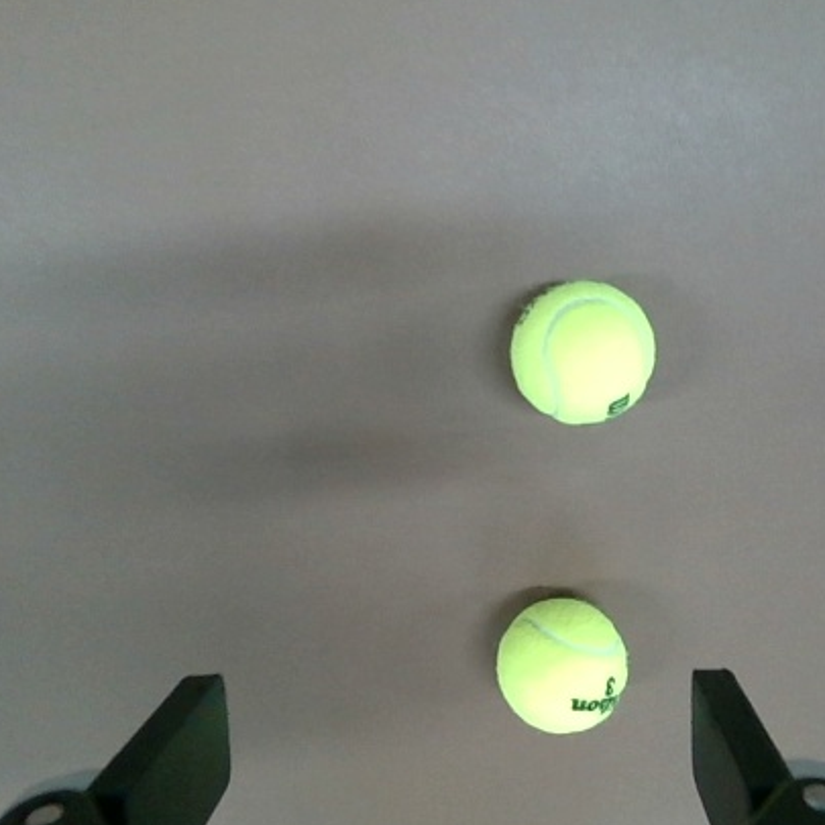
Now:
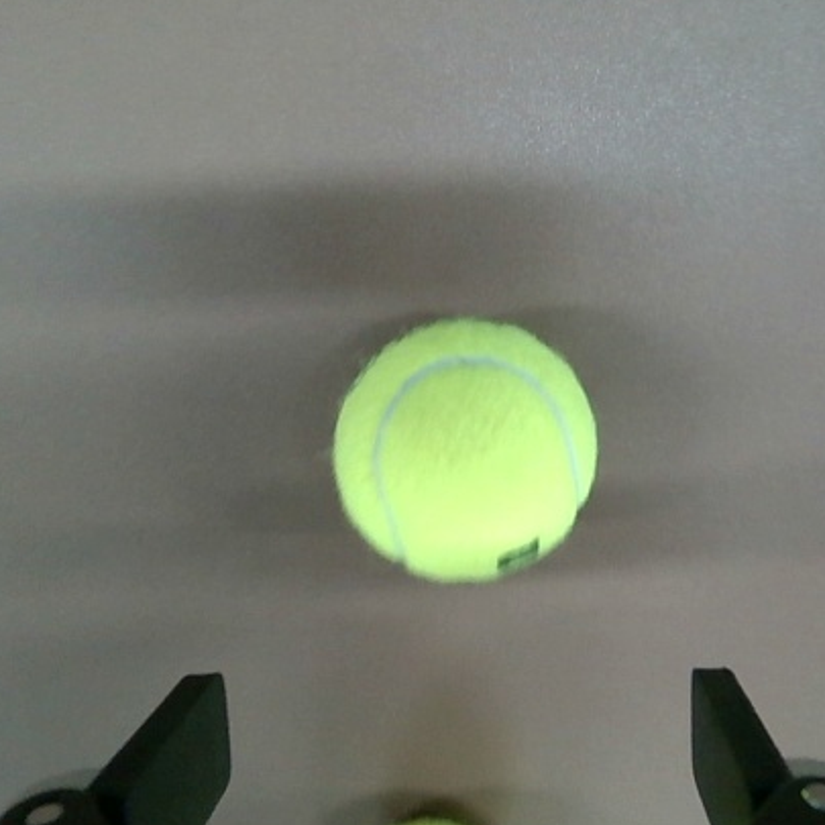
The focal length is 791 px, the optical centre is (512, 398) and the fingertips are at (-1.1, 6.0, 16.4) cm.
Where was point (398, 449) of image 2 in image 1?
[556, 349]
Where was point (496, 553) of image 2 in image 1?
[606, 402]
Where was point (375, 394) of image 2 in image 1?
[540, 320]
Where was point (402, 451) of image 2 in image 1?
[558, 350]
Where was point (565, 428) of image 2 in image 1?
[638, 335]
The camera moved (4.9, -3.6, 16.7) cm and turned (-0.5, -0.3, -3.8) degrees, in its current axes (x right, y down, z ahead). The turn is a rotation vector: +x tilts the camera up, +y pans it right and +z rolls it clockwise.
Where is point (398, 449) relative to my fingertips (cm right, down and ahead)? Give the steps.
Match in image 1: (556, 349)
Lens distortion: small
Corrected for the turn = (556, 349) rotated by (0.5, 0.3, 3.8) degrees = (564, 345)
Shift in x = 564 - 398 = 166 px
Pixels from centre = 564 - 512 = 52 px
Depth = (focal length * move right - pixels from centre * move ahead) / shift = (791 * 4.9 - 52 * 16.7) / 166 = (3875.9 - 868.4) / 166 = 3007.5 / 166 = 18.1 cm
Right of the camera = (x - centre x) * depth / focal length = (398 - 512) * 18.1 / 791 = -2.6 cm
Down from the camera = (y - centre y) * depth / focal length = (449 - 398) * 18.1 / 791 = 1.2 cm
Offset = (right, down, depth) - fingertips = (-2.6, 1.2, 18.1) - (-1.1, 6.0, 16.4) = (-1.5, -4.8, 1.7) cm
Between the fingers? no
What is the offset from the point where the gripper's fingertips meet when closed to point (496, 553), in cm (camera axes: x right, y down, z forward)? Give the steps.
Match in image 1: (606, 402)
Lens distortion: small
Corrected for the turn = (606, 402) rotated by (0.5, 0.3, 3.8) degrees = (610, 401)
Shift in y = 401 - 553 = -152 px
Pixels from centre = 401 - 398 = 3 px
Depth = (focal length * move down - pixels from centre * move ahead) / shift = (791 * (-3.6) - 3 * 16.7) / (-152) = (-2847.6 - 50.1) / (-152) = -2897.7 / (-152) = 19.1 cm
Right of the camera = (x - centre x) * depth / focal length = (496 - 512) * 19.1 / 791 = -0.4 cm
Down from the camera = (y - centre y) * depth / focal length = (553 - 398) * 19.1 / 791 = 3.7 cm
Offset = (right, down, depth) - fingertips = (-0.4, 3.7, 19.1) - (-1.1, 6.0, 16.4) = (0.7, -2.3, 2.7) cm
Between the fingers? no
